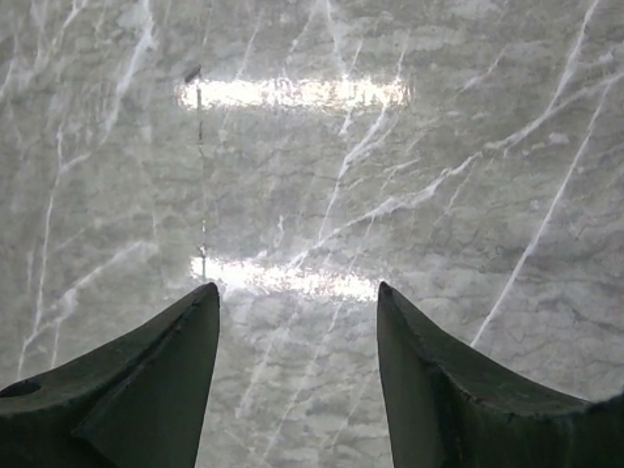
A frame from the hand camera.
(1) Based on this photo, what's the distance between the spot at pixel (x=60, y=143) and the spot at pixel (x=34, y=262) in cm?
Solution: 9 cm
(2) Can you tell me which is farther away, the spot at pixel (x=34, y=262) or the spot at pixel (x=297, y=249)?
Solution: The spot at pixel (x=34, y=262)
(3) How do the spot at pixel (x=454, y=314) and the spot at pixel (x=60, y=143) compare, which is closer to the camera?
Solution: The spot at pixel (x=454, y=314)
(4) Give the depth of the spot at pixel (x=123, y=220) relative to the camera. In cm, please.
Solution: 34 cm
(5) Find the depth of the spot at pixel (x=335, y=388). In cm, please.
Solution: 32 cm
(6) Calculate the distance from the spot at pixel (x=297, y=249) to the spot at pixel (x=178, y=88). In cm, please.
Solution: 12 cm
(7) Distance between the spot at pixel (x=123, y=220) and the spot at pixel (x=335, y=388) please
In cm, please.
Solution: 18 cm
